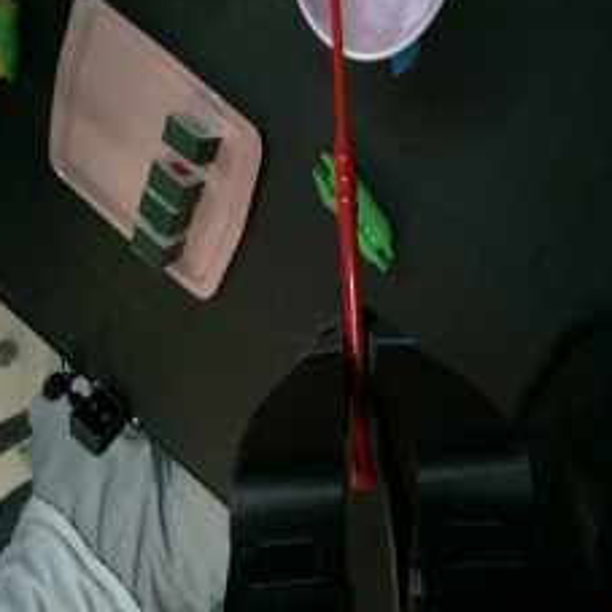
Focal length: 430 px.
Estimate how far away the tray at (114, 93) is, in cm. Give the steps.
Actual span ≈ 15.8 cm
Edge pixels: (93, 206), (197, 82)
Apparent span = √((197 − 93)² + (206 − 82)²) = 162 px
Depth = focal length × actual span ÷ apparent span = 430 × 15.8 ÷ 162 = 41.9 cm
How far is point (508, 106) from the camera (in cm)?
32.8
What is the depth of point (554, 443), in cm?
37.3
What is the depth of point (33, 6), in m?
0.42
